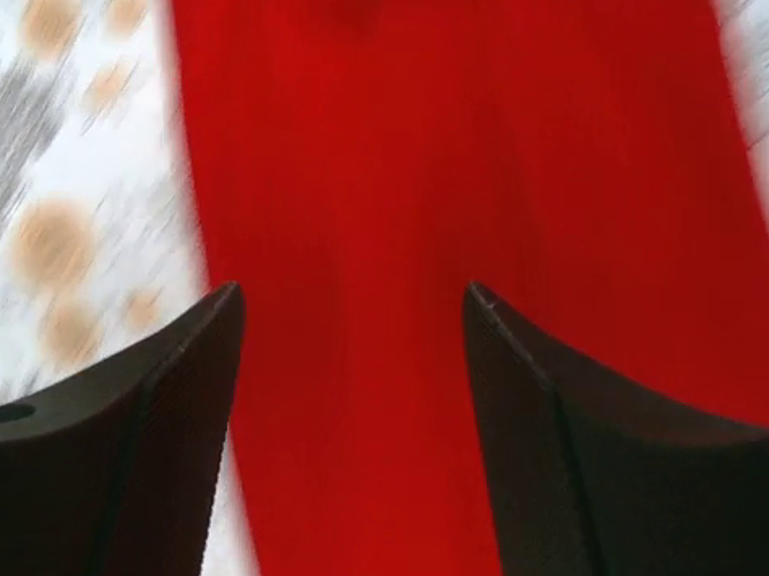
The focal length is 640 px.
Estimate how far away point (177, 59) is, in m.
0.285
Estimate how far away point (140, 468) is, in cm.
8.0
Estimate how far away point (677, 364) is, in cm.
24.6
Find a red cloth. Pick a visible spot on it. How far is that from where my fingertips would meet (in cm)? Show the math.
Where the fingertips would meet: at (351, 297), depth ≈ 14.9 cm
Red cloth: at (456, 78), depth ≈ 26.1 cm
Forward = object depth - fingertip depth = 26.1 - 14.9 = 11.2 cm
Right of the fingertips ≈ 4.2 cm
Down from the fingertips ≈ -7.5 cm
Straight-line distance = sqrt(forward^2 + right^2 + down^2) = sqrt(11.2^2 + 4.2^2 + (-7.5)^2) = 14.1 cm
